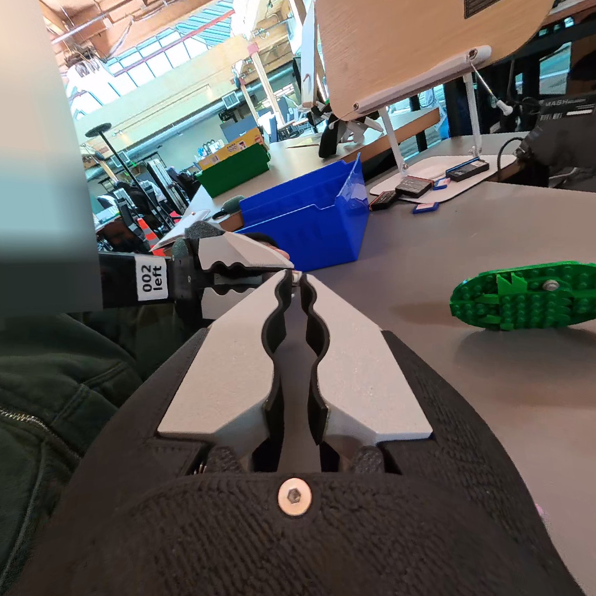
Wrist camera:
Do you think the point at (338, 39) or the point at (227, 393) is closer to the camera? The point at (227, 393)
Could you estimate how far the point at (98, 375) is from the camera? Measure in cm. Approximately 27.7cm
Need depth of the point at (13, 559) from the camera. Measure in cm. Approximately 13.0cm
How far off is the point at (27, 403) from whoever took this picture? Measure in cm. Approximately 19.6cm
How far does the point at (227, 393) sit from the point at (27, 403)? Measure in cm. Approximately 21.4cm
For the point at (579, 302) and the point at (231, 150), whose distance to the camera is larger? The point at (231, 150)
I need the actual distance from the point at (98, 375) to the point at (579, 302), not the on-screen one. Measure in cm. Approximately 39.7cm
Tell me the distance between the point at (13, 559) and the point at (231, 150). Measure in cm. Approximately 117.8cm
